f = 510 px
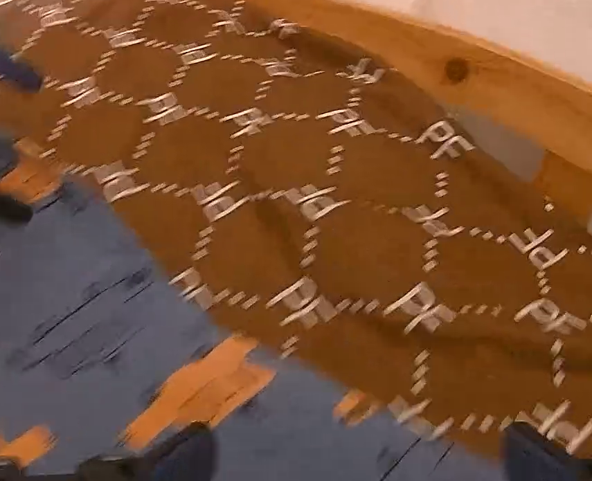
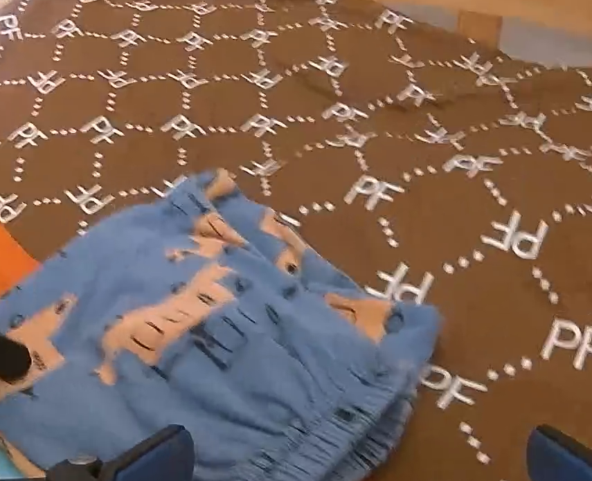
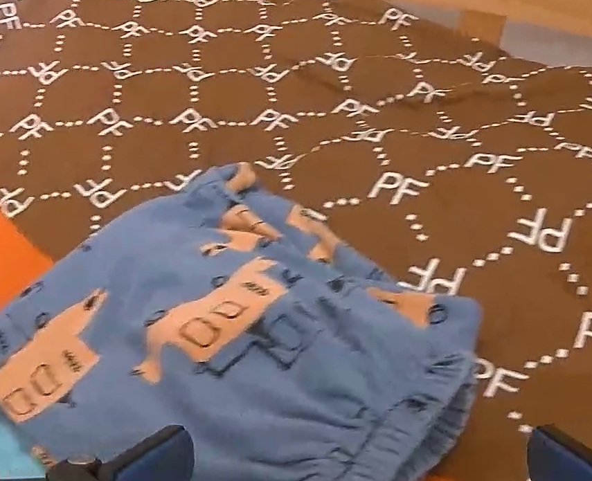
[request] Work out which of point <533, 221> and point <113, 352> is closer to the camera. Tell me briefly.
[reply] I'd say point <113, 352>.
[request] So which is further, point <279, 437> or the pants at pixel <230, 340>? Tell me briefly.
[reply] The pants at pixel <230, 340> is more distant.
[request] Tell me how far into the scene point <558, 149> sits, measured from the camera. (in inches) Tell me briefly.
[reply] 13.2 inches.
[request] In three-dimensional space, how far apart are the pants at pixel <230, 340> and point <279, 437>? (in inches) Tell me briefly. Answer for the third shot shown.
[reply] My estimate is 1.9 inches.
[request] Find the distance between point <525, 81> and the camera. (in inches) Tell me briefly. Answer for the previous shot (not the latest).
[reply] 16.6 inches.
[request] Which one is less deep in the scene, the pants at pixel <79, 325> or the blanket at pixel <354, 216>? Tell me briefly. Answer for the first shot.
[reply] The pants, by the look of it.
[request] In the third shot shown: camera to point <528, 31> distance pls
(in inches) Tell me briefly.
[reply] It's roughly 19.1 inches from the lens.
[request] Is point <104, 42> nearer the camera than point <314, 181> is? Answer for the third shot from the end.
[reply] No
